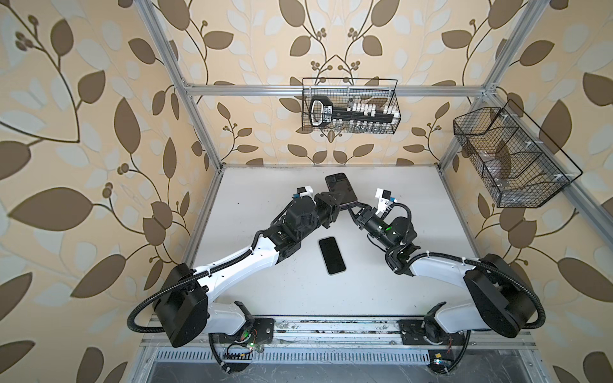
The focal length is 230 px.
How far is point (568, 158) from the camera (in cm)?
61.0
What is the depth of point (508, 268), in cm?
47.0
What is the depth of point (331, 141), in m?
1.151
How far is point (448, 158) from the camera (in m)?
1.188
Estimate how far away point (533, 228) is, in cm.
73.9
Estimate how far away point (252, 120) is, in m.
1.055
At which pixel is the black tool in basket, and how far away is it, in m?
(322, 113), 0.853 m
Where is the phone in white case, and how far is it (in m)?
(332, 257), 0.903 m
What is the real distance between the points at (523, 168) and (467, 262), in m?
0.451
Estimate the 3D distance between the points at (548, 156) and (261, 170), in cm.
109.7
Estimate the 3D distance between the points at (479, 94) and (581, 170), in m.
0.486
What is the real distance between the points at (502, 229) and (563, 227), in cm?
22.6
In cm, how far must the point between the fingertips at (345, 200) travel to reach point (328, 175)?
11.5
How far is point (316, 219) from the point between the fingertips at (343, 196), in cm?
14.5
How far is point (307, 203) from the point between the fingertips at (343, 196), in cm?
19.7
